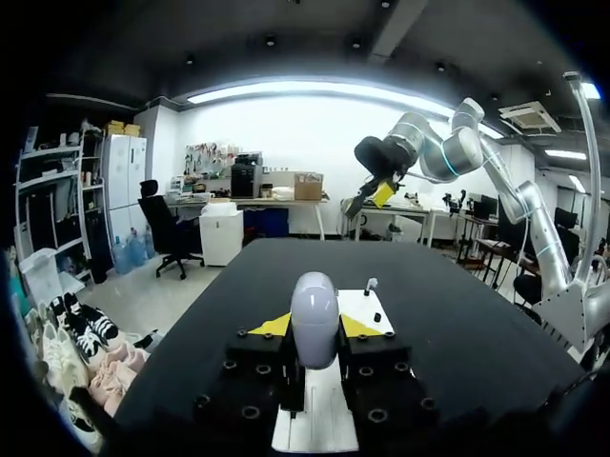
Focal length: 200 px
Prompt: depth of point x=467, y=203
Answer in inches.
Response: 108.9

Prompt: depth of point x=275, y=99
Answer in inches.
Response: 106.1

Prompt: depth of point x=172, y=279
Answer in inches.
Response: 69.2

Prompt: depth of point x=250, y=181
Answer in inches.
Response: 100.2

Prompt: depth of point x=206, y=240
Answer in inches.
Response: 79.6

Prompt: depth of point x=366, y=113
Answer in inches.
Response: 109.1

